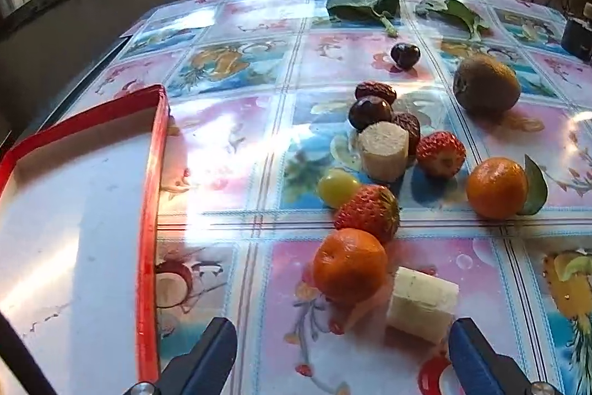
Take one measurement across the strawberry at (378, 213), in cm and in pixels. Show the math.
True span: about 2.8 cm
Opposite edges: (345, 202), (399, 220)
Span in pixels = sqrt((399 - 345)^2 + (220 - 202)^2) = 57 px
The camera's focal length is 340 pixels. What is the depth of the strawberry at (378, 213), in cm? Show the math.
Depth = focal length * true span / span in pixels = 340 * 2.8 / 57 = 16.7 cm
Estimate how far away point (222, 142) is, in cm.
23.1
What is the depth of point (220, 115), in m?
0.25
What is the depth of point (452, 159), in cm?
19.0
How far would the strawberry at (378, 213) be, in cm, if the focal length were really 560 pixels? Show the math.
Depth = focal length * true span / span in pixels = 560 * 2.8 / 57 = 27.5 cm
